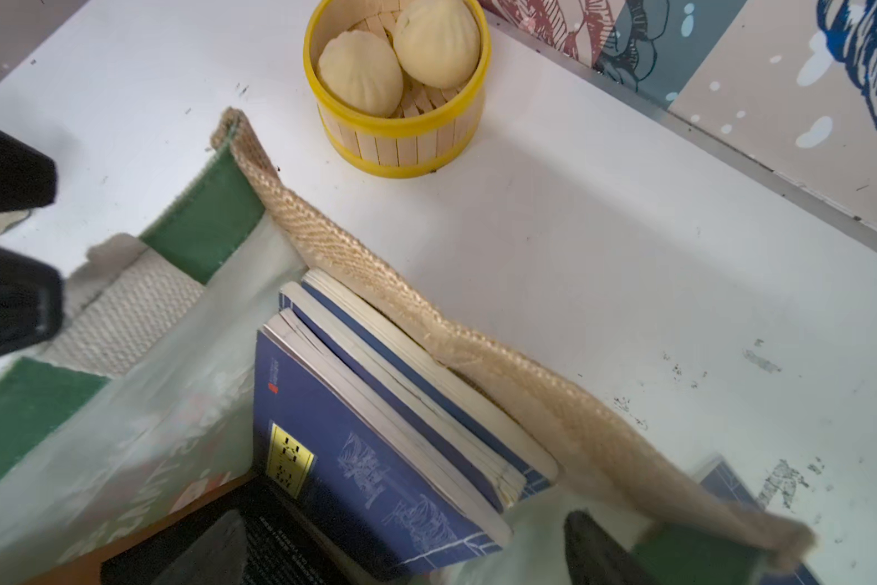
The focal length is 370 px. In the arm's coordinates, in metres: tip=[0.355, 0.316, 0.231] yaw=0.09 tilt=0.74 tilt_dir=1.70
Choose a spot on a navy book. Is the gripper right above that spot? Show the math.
Navy book: pixel (373, 503)
Going straight down, the gripper lands at: (412, 491)
Gap right in the picture ~ -0.022 m
Gap up in the picture ~ -0.012 m
Picture right, in the arm's axes = (cos(yaw), sin(yaw)) = (cos(0.09), sin(0.09)) = (0.996, 0.090)
Picture up, in the arm's axes = (-sin(yaw), cos(yaw)) = (-0.090, 0.996)
Move = gap right * picture right + gap up * picture up = -0.022 * (0.996, 0.090) + (-0.012) * (-0.090, 0.996) = (-0.021, -0.014) m
New position = tip + move = (0.355, 0.316) + (-0.021, -0.014) = (0.334, 0.302) m
Length of the move = sqrt((-0.021)**2 + (-0.014)**2) = 0.025 m
Lined up (within 0.02 m)? 0.025 >= 0.02, so no
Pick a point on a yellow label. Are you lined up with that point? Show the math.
Yellow label: pixel (288, 454)
Going straight down, the gripper lands at: (412, 491)
Gap right in the picture ~ -0.080 m
Gap up in the picture ~ 0.009 m
Picture right, in the arm's axes = (cos(yaw), sin(yaw)) = (cos(0.09), sin(0.09)) = (0.996, 0.090)
Picture up, in the arm's axes = (-sin(yaw), cos(yaw)) = (-0.090, 0.996)
Move = gap right * picture right + gap up * picture up = -0.080 * (0.996, 0.090) + 0.009 * (-0.090, 0.996) = (-0.080, 0.002) m
New position = tip + move = (0.355, 0.316) + (-0.080, 0.002) = (0.275, 0.318) m
Length of the move = sqrt((-0.080)**2 + 0.002**2) = 0.080 m
Lined up (within 0.02 m)? 0.080 >= 0.02, so no
